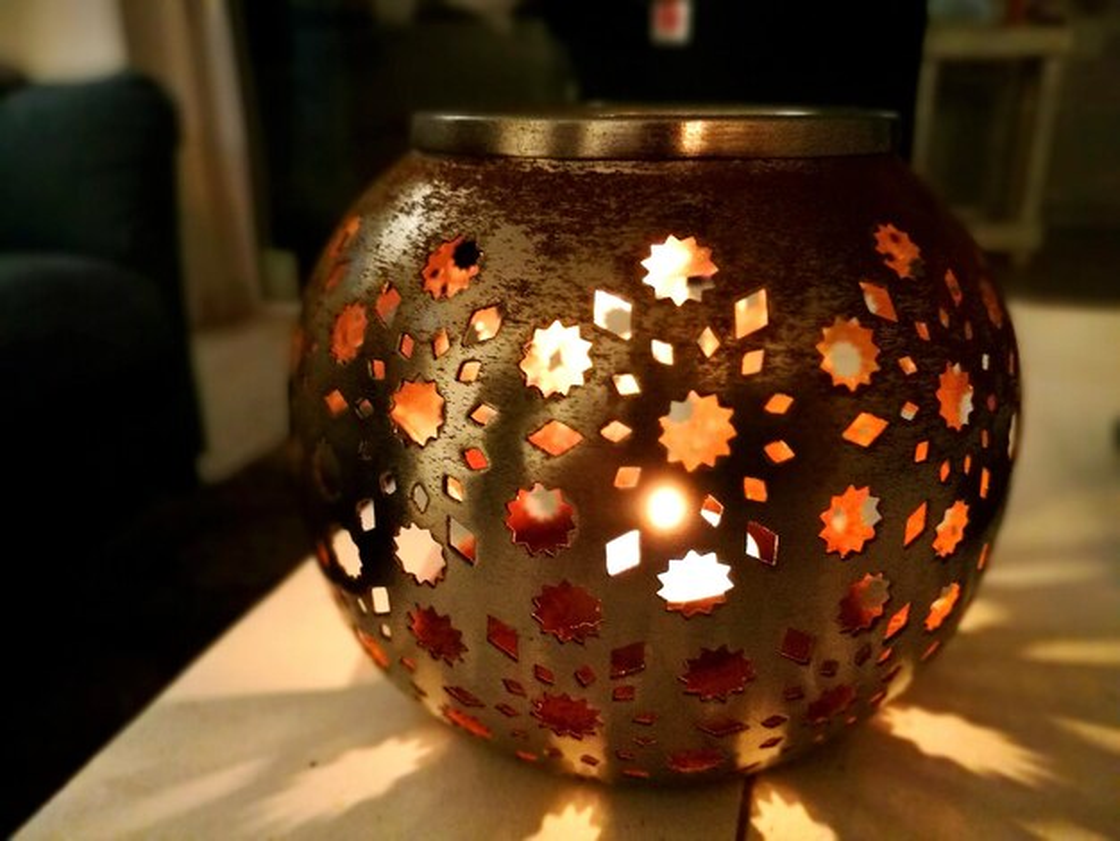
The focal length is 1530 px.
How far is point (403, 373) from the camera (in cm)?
38.1
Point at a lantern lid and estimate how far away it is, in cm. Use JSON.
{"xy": [655, 131], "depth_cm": 37.1}
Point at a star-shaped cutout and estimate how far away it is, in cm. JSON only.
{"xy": [696, 432], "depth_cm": 36.0}
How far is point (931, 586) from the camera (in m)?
0.392
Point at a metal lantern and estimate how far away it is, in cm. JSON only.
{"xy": [652, 432], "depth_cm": 35.9}
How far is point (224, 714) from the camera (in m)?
0.483
